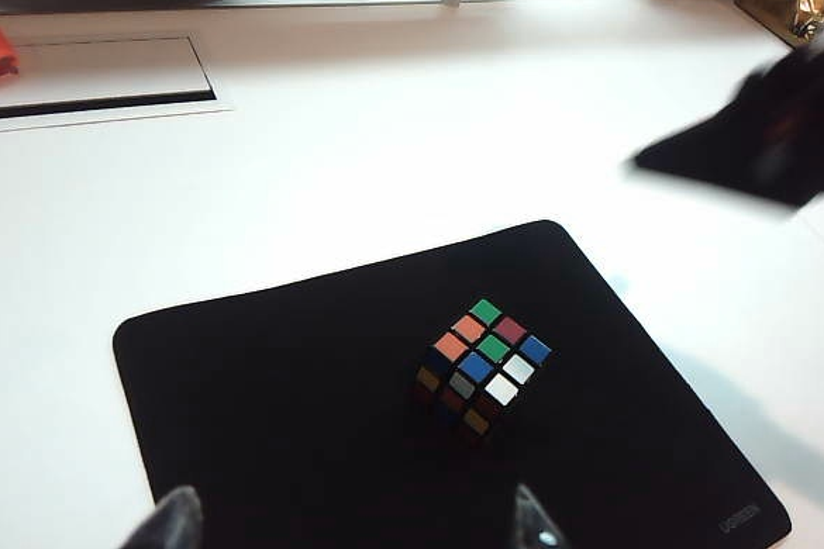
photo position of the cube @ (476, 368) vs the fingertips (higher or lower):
higher
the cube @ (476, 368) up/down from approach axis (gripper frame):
down: 16 centimeters
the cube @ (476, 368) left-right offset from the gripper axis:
right: 4 centimeters
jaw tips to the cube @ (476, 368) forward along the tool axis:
23 centimeters
